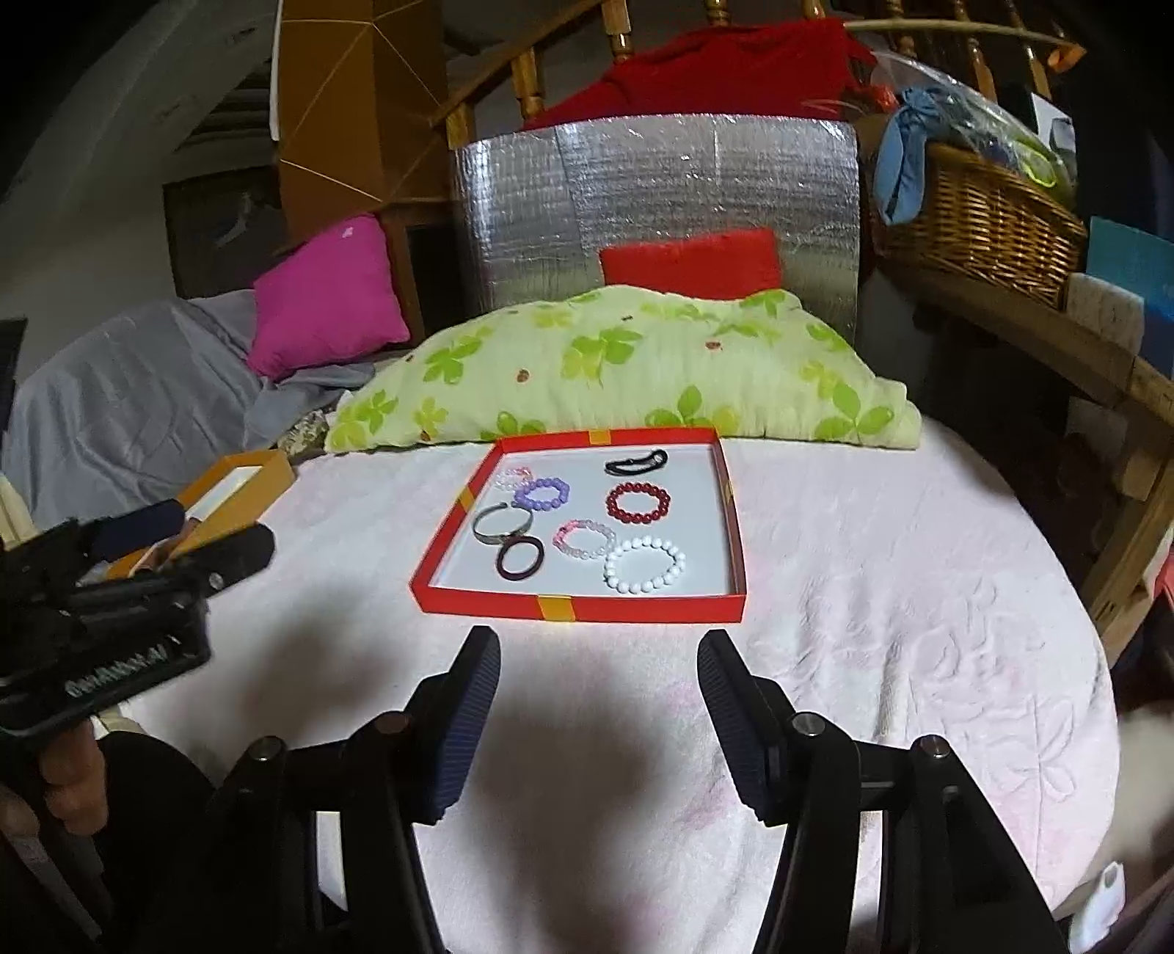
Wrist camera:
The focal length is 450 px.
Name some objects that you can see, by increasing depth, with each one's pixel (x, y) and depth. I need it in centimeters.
1. red shallow box: [431, 596], 34.6 cm
2. orange cardboard box: [234, 492], 50.1 cm
3. black bracelet: [657, 459], 50.6 cm
4. green floral pillow: [759, 365], 51.2 cm
5. magenta pillow: [334, 300], 76.1 cm

